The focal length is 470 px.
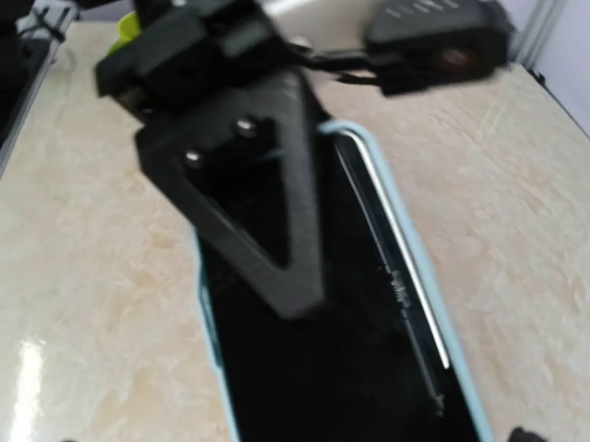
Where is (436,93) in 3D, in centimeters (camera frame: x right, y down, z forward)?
(19.0, -16.7, 58.7)

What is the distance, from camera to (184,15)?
143 mm

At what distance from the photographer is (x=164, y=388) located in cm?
26.6

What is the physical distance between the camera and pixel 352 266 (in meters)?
0.15

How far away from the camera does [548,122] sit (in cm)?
60.0

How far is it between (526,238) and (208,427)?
1.098 ft

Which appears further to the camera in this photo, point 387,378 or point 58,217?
point 58,217

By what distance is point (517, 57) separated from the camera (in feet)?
2.44

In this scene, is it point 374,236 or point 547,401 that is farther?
point 547,401

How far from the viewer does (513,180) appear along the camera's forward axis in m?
0.48

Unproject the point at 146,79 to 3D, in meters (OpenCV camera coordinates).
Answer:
(-0.047, -0.046, 0.145)

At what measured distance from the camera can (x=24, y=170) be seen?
36.5 centimetres

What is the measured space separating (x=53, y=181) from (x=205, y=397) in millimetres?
221

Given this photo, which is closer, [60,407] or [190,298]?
[60,407]

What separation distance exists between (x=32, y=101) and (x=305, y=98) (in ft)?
1.30

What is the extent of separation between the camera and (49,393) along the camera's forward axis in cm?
24.8

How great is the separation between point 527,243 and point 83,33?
0.57 meters
